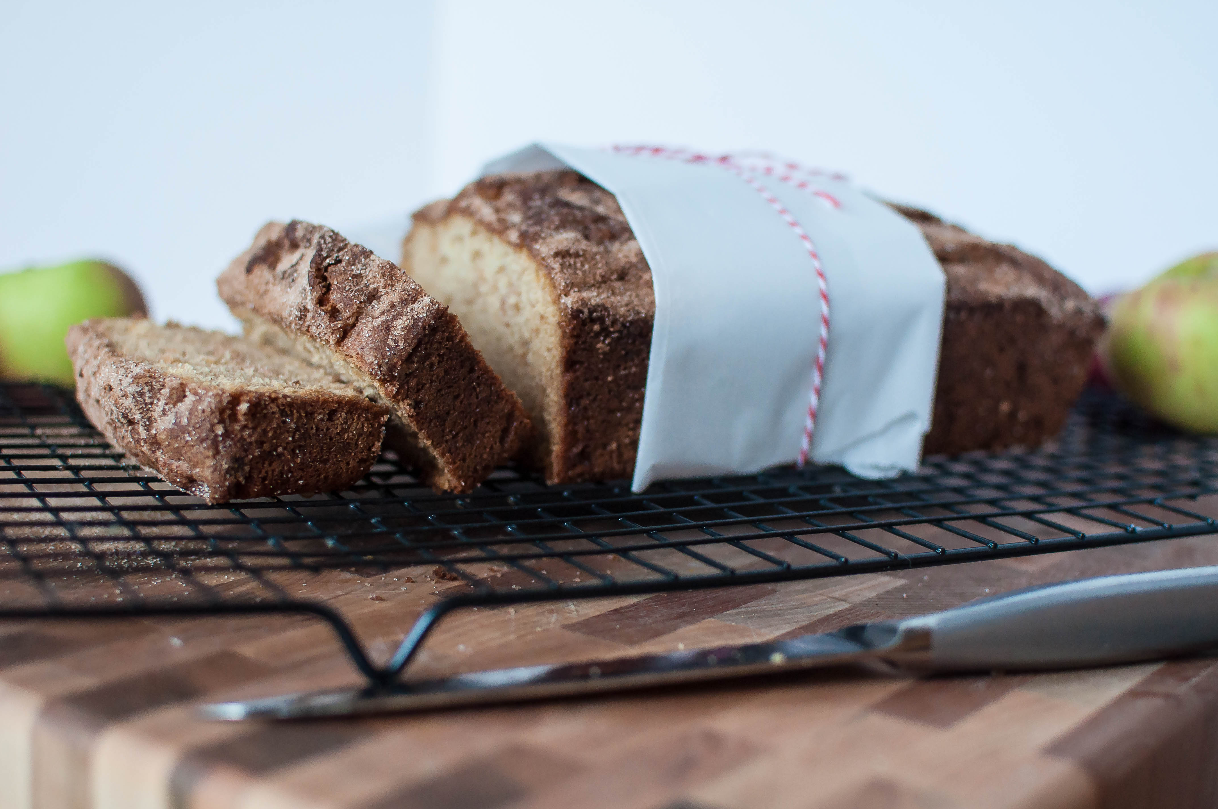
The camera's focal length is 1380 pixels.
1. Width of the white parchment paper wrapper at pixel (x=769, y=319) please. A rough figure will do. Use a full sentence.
The real-world width of the white parchment paper wrapper at pixel (x=769, y=319) is close to 10 centimeters.
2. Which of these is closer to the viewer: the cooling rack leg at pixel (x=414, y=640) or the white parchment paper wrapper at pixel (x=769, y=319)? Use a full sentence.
Measured from the camera, the closer of the cooling rack leg at pixel (x=414, y=640) and the white parchment paper wrapper at pixel (x=769, y=319) is the cooling rack leg.
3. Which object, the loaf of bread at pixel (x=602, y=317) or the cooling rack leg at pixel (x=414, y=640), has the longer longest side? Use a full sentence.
Of the two objects, the loaf of bread at pixel (x=602, y=317) and the cooling rack leg at pixel (x=414, y=640), the larger is the loaf of bread.
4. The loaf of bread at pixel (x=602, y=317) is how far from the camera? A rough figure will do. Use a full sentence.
The depth at the loaf of bread at pixel (x=602, y=317) is 34 centimeters.
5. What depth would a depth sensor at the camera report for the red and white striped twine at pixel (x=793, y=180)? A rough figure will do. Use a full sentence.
The red and white striped twine at pixel (x=793, y=180) lies at roughly 40 centimeters from the camera.
